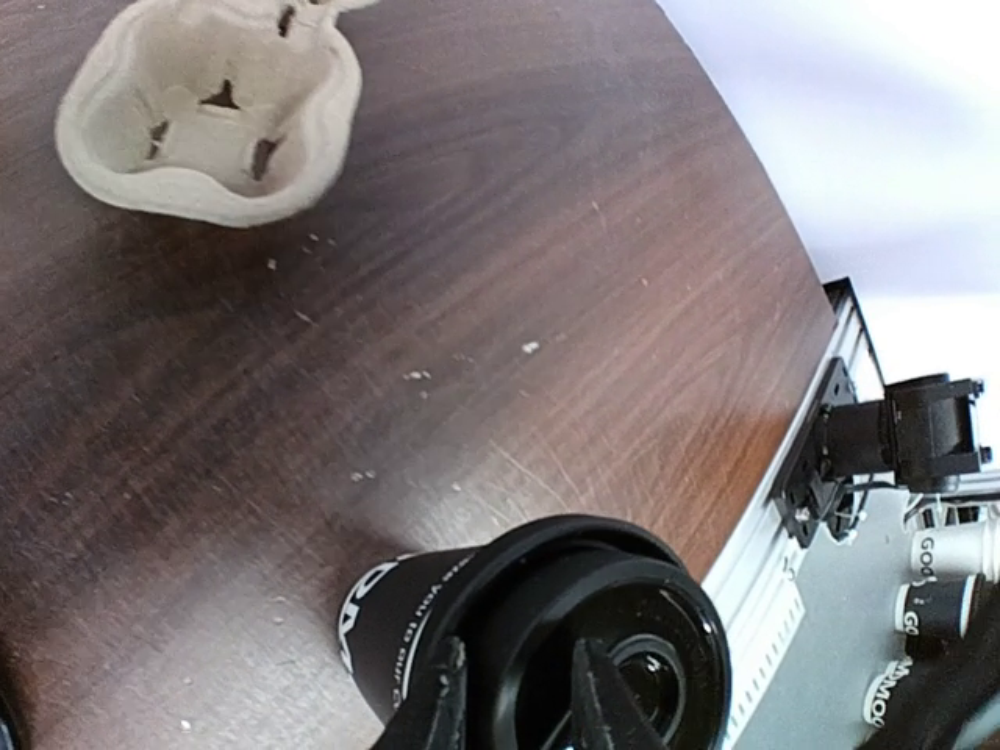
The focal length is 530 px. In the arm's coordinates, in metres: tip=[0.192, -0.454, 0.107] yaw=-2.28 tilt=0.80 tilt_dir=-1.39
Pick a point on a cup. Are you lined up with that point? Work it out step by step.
Cup: pixel (564, 578)
Spot straight below the gripper: (519, 663)
Error right in the image ≈ 0.006 m
Error up in the image ≈ 0.017 m
Image right, in the arm's axes = (cos(yaw), sin(yaw)) = (cos(-2.28), sin(-2.28)) = (-0.651, -0.759)
Image up, in the arm's axes = (-sin(yaw), cos(yaw)) = (0.759, -0.651)
Move = error right × image right + error up × image up = 0.006 × (-0.651, -0.759) + 0.017 × (0.759, -0.651) = (0.009, -0.016) m
Target = tip + move = (0.192, -0.454) + (0.009, -0.016) = (0.201, -0.470) m
Length of the move = √(0.009² + (-0.016)²) = 0.018 m
Lined up (within 0.02 m)? 0.018 < 0.02, so yes
